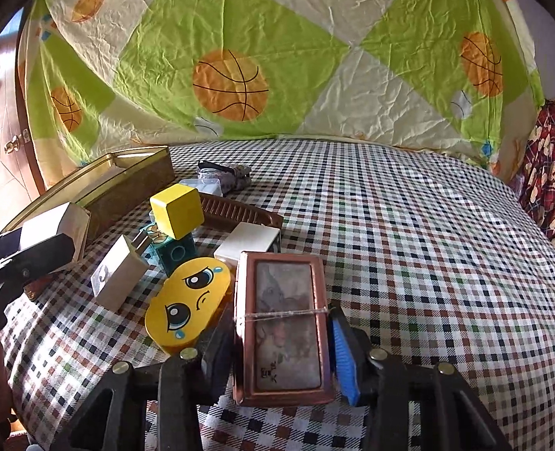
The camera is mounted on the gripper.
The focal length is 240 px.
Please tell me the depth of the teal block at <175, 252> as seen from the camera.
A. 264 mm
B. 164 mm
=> B. 164 mm
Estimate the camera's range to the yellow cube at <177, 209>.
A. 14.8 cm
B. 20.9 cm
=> A. 14.8 cm
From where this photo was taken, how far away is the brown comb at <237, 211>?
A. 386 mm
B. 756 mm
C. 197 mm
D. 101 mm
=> C. 197 mm
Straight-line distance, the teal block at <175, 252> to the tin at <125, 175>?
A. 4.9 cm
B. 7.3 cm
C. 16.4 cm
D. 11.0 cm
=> C. 16.4 cm
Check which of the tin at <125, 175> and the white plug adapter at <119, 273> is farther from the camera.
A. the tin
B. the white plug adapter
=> A. the tin
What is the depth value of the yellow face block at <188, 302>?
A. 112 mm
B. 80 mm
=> A. 112 mm
